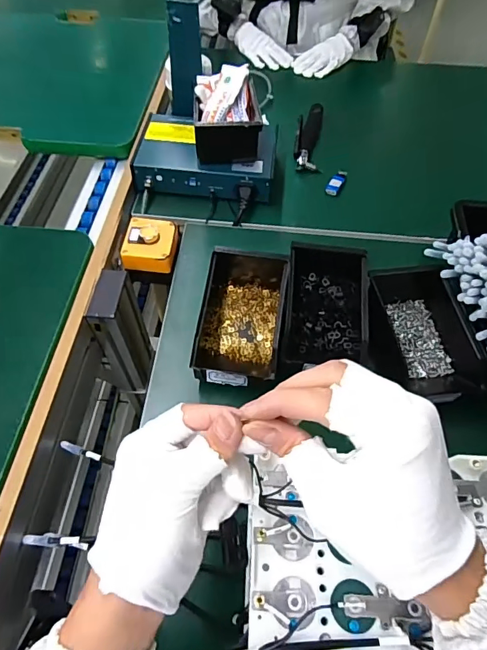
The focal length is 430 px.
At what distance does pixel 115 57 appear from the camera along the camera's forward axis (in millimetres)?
2026

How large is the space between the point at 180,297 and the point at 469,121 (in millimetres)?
845

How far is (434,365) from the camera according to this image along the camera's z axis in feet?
1.88

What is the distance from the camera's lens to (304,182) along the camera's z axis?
797mm

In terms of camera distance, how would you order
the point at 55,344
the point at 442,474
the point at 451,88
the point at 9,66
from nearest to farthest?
the point at 442,474, the point at 55,344, the point at 451,88, the point at 9,66

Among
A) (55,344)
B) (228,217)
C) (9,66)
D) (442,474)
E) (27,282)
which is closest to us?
(442,474)

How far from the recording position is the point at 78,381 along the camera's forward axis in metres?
0.57

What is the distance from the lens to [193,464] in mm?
254

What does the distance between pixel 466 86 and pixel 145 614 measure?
1257mm

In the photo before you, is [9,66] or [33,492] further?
[9,66]

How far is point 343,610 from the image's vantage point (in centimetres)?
30.7

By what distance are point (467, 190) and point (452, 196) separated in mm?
30

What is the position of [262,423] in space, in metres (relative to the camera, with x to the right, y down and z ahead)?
(0.011, 0.054, 0.239)

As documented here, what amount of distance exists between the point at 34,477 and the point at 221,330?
283mm

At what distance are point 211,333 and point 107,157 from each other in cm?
41.8

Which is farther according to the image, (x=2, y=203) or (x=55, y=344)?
(x=2, y=203)

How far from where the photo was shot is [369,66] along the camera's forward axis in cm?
111.5

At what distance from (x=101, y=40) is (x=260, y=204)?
176.5 cm

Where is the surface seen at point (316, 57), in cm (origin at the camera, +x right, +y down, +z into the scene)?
(16.5, -60.5, 98.4)

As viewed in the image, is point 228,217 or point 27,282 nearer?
point 27,282

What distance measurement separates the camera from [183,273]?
65.6cm

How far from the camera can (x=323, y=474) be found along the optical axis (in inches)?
8.91

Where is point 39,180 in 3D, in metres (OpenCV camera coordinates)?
(-0.601, -0.425, 1.279)
